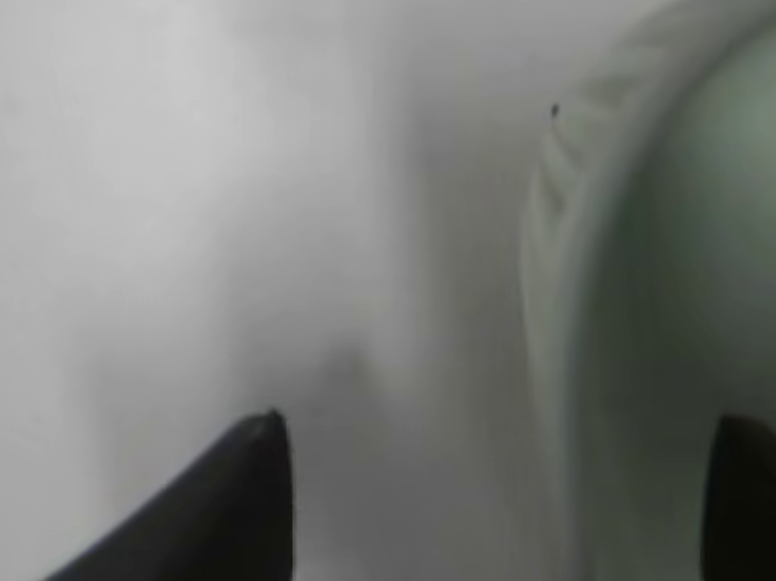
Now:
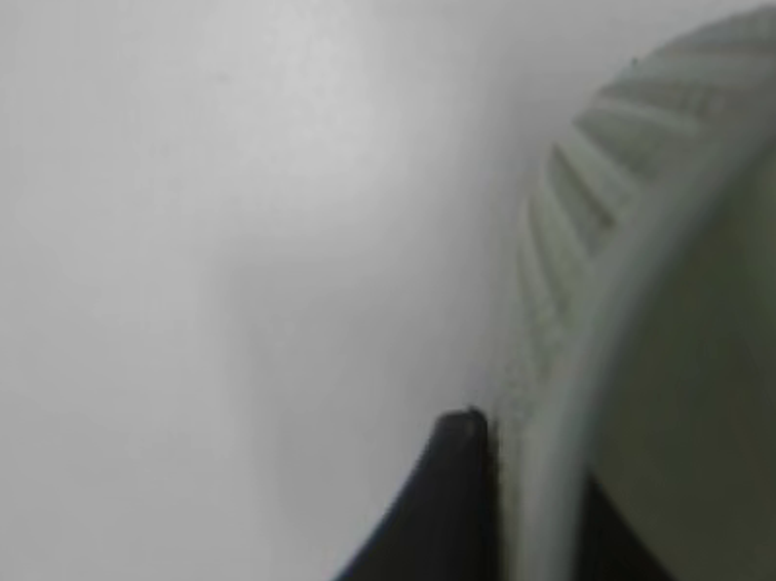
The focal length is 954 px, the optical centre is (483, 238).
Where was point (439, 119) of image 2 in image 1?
[312, 177]
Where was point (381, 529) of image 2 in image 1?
on the gripper
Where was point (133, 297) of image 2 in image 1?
out of view
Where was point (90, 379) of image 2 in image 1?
out of view
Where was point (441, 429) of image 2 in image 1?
on the gripper
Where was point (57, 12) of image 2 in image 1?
out of view
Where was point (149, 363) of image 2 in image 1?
out of view
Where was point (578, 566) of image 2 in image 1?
on the gripper
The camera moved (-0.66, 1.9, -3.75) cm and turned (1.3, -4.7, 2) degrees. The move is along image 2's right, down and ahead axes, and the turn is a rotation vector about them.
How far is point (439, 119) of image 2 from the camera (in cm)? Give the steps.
In image 1: (312, 177)
Lens distortion: small
With the camera's turn undone = (312, 177) rotated by (-1.3, 4.7, -2) degrees = (390, 204)
Parallax in y = 204 − 119 = 85 px
Pixels from centre = 204 − 238 = -34 px
Depth = (focal length × move down − pixels from centre × move ahead) / parallax = (954 × 1.9 − (-34) × (-3.75)) / 85 = (1812.6 − 127.5) / 85 = 1685.1 / 85 = 19.8 cm
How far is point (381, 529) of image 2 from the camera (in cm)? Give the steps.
In image 1: it moves with the camera, so can't triangulate
Depth by eye ≈ 9.0 cm
